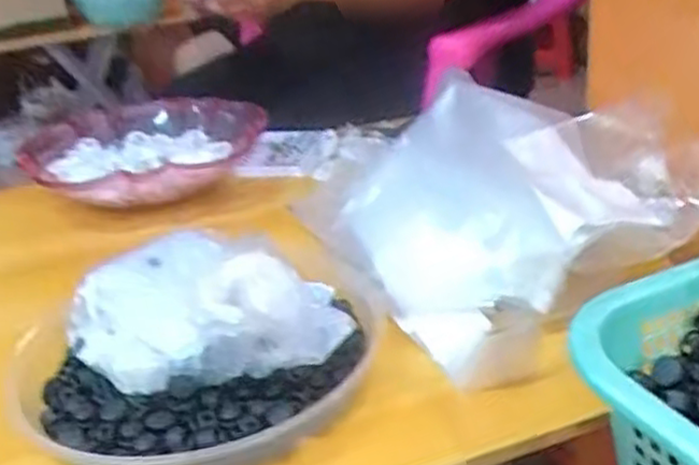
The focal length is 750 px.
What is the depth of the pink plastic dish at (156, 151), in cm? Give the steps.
Edges: (17, 162), (268, 122)
True span ~ 28.1 cm
Apparent span = sqrt((268 - 17)**2 + (162 - 122)**2) = 254 px
Depth = focal length * true span / apparent span = 750 * 28.1 / 254 = 83.0 cm
